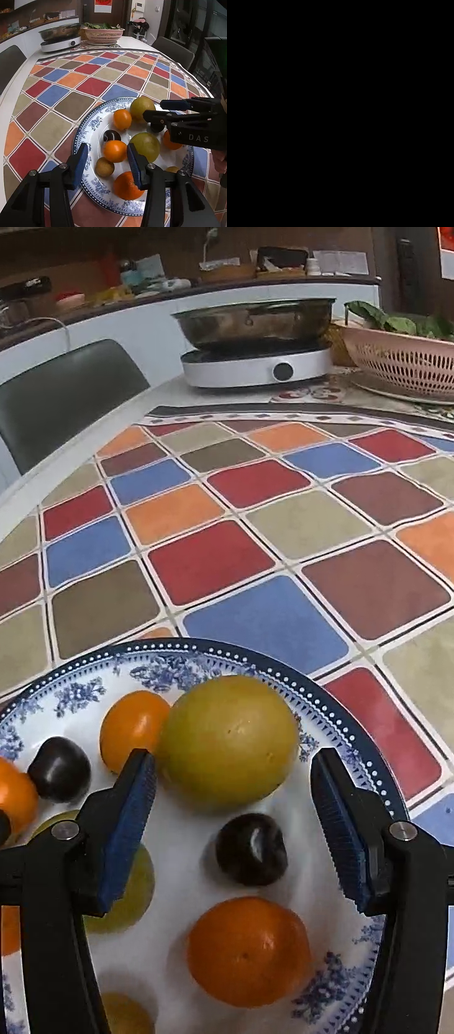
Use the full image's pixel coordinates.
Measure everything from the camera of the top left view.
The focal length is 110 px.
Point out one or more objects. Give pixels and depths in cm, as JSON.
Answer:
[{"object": "metal pan", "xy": [60, 37], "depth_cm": 40.8}, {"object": "small brown fruit", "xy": [105, 166], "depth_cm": 12.6}, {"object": "blue-patterned white plate", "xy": [90, 185], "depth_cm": 11.7}, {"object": "chequered multicoloured tablecloth", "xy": [80, 87], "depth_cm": 25.9}]

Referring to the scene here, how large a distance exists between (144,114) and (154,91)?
0.154 meters

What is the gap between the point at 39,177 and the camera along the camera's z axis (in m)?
0.059

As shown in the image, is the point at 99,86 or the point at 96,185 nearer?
the point at 96,185

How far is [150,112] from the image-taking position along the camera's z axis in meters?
0.146

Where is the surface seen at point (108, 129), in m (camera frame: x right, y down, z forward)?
(-0.009, 0.027, 0.183)

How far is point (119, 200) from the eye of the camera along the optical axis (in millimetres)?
107

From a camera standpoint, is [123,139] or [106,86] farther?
[106,86]

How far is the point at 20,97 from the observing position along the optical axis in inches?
8.74

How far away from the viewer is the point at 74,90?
250 millimetres

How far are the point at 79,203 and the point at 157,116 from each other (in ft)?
0.537

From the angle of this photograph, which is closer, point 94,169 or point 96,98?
point 94,169

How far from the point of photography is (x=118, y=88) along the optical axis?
0.267 m

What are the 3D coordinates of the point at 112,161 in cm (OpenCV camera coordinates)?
(-0.1, 6.0, 12.6)

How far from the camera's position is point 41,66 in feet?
1.125

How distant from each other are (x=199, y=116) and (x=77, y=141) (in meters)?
0.168

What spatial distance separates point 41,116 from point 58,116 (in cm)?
4.1

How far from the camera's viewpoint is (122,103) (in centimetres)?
21.7
